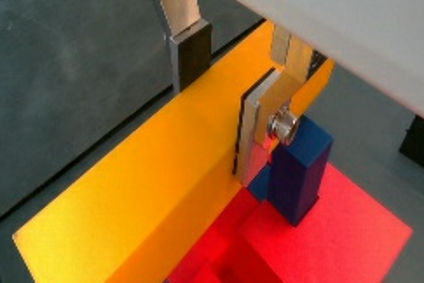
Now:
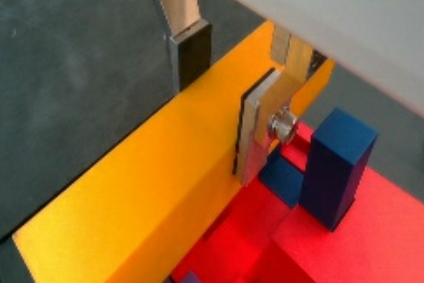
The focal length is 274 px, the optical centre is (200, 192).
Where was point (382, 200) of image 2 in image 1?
[344, 199]
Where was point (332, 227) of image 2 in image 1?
[295, 223]
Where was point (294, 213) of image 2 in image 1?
[262, 209]
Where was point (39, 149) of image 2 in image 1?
[33, 136]
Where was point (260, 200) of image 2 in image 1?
hidden
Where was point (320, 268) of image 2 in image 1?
[280, 259]
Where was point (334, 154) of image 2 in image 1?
[291, 156]
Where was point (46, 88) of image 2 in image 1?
[40, 78]
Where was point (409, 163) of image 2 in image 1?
[382, 164]
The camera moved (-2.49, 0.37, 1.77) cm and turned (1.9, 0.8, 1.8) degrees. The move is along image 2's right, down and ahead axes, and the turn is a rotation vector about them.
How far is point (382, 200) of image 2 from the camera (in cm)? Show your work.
Match in image 1: (344, 199)
Lens distortion: small
With the camera's turn undone = (344, 199) rotated by (-1.9, -0.8, -1.8) degrees = (340, 204)
Shift in x = 340 - 382 = -42 px
Pixels from centre = 340 - 200 = 140 px
Depth = (focal length * move right - pixels from centre * move ahead) / shift = (274 * (-2.49) - 140 * 1.77) / (-42) = (-682.26 - 247.8) / (-42) = -930.06 / (-42) = 22.1 cm
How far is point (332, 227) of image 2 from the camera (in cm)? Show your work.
Match in image 1: (295, 223)
Lens distortion: small, but non-square pixels can throw off triangulation
Estimated depth ~ 20.2 cm
